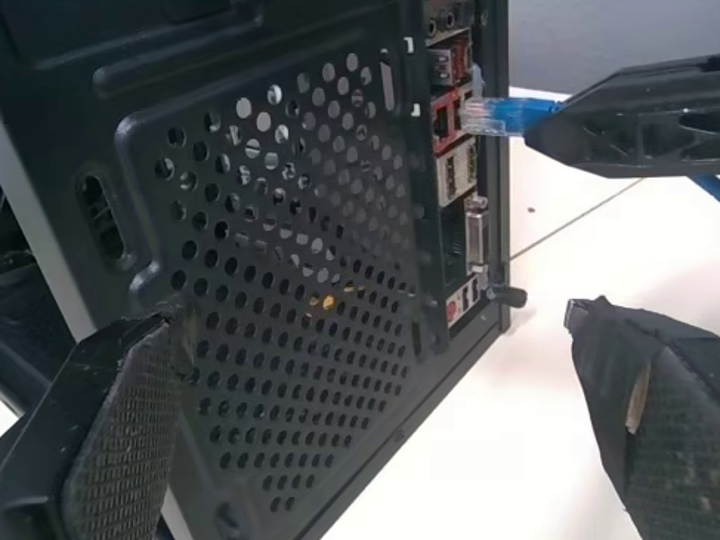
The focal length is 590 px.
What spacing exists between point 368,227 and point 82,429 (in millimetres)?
145

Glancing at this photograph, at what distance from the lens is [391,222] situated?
0.683ft

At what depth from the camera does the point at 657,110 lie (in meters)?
0.15

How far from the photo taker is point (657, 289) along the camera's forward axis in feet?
1.04

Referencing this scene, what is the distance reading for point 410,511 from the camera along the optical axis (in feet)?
0.74

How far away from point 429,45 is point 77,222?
0.445 ft

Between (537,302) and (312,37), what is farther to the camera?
(537,302)

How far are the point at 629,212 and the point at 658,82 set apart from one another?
0.845 feet

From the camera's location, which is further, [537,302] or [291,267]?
[537,302]

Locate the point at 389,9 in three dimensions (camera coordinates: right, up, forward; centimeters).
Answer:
(0.9, 8.1, 18.1)

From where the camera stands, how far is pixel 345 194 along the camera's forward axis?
18.6 centimetres

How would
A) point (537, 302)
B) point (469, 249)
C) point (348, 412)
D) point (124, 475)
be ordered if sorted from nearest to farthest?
point (124, 475), point (348, 412), point (469, 249), point (537, 302)

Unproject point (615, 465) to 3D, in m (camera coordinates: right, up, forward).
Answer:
(0.038, -0.029, 0.087)

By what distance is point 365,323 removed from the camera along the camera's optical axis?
211 mm

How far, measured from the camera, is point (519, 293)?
29.4 cm

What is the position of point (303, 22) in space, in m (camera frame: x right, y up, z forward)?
(-0.015, 0.067, 0.157)

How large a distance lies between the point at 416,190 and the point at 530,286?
0.491 feet

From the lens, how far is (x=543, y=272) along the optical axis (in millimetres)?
347

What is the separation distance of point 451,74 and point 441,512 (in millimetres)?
166

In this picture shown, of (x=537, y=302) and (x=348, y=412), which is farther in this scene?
(x=537, y=302)

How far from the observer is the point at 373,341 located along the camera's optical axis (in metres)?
0.22

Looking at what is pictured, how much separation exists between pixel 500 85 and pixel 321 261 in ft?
0.38

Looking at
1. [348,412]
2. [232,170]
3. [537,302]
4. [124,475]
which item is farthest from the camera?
[537,302]
